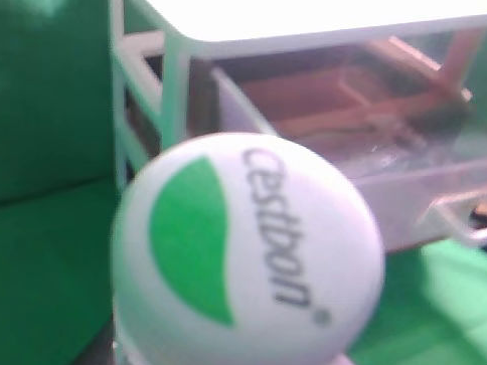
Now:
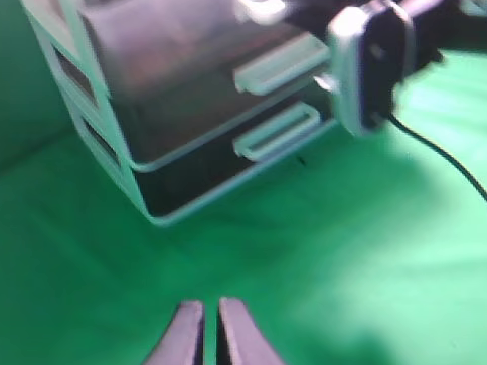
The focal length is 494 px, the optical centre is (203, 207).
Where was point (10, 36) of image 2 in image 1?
[87, 71]
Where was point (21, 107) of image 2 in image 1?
[72, 139]
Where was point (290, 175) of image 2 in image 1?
hidden
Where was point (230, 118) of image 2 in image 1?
hidden
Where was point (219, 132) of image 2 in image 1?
hidden
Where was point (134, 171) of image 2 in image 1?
hidden
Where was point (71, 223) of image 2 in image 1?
[89, 267]
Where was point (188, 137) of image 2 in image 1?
hidden
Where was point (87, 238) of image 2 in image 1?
[101, 287]
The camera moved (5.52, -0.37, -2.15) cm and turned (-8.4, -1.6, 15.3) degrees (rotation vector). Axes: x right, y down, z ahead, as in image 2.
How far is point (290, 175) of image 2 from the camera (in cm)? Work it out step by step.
Same point in image 1: hidden, so can't triangulate
Depth ≈ 59.8 cm
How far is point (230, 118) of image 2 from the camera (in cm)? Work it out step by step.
Same point in image 1: hidden, so can't triangulate
Depth ≈ 52.3 cm
